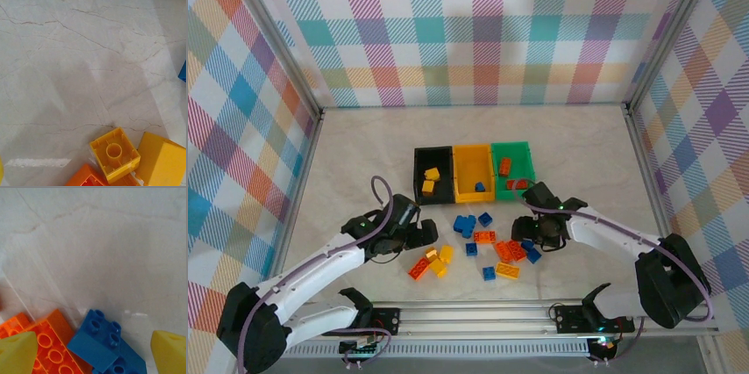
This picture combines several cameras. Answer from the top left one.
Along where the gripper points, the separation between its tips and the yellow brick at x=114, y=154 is 58 mm.
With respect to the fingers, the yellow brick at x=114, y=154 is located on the right.
